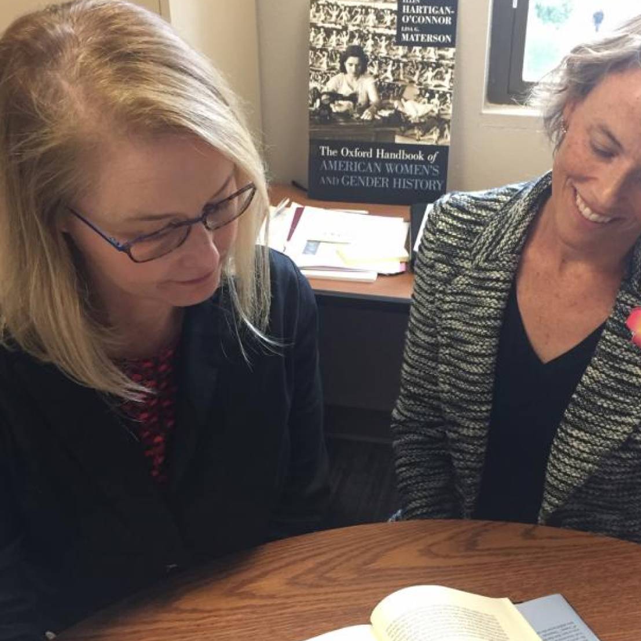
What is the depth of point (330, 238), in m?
1.759
